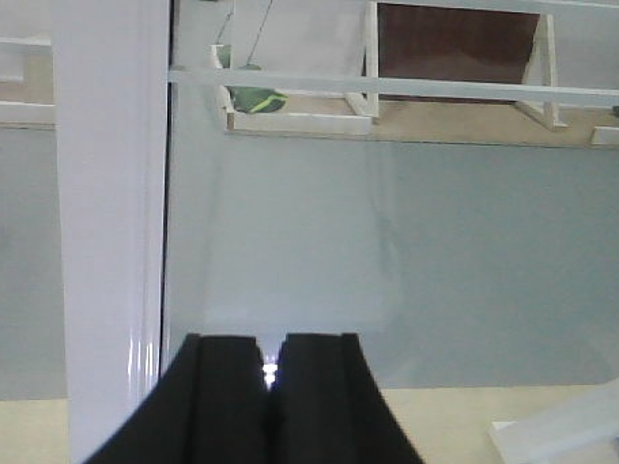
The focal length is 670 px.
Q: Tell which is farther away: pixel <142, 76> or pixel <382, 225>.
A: pixel <382, 225>
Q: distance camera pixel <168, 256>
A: 57.0 centimeters
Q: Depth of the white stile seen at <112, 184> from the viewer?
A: 49.9 centimeters
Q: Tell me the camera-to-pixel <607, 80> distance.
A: 55.6 centimeters
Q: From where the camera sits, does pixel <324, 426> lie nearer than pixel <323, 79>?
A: yes
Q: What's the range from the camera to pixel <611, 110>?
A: 57.4 centimeters
